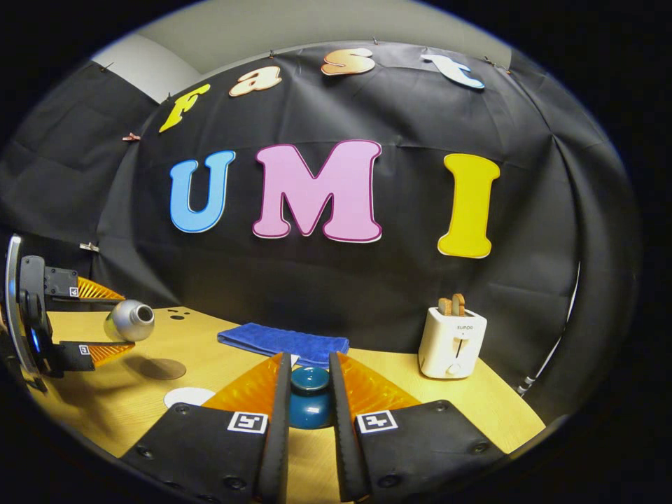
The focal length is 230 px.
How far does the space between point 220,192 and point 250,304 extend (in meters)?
0.459

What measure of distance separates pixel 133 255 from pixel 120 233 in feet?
0.573

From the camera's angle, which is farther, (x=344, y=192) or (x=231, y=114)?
(x=231, y=114)

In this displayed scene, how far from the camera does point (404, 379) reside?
1.370 feet

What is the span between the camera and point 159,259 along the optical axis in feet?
2.627

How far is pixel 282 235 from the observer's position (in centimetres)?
65.1

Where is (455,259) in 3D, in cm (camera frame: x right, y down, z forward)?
(30.8, 1.9, 52.2)

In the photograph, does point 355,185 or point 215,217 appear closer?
point 355,185

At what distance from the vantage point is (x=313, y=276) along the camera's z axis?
640 millimetres

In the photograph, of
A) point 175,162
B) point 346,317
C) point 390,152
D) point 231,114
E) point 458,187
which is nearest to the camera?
point 458,187

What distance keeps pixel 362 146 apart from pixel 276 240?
1.318 feet

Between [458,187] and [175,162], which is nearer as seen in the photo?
[458,187]

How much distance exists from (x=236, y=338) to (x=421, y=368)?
508mm

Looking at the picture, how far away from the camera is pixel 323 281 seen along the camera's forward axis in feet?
2.085

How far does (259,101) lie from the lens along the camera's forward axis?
666 mm

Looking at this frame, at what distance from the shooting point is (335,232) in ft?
1.997

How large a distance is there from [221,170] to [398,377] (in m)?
0.908

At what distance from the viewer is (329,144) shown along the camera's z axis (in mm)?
598

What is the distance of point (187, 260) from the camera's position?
2.472 ft

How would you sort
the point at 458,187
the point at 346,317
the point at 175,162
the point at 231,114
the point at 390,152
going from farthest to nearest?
the point at 175,162 → the point at 231,114 → the point at 346,317 → the point at 390,152 → the point at 458,187

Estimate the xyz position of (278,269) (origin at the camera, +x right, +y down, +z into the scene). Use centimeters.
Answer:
(-17.4, 5.9, 66.6)

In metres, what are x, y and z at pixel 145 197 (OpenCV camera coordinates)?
(-0.967, -0.336, 0.825)

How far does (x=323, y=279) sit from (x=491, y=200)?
20.92 inches
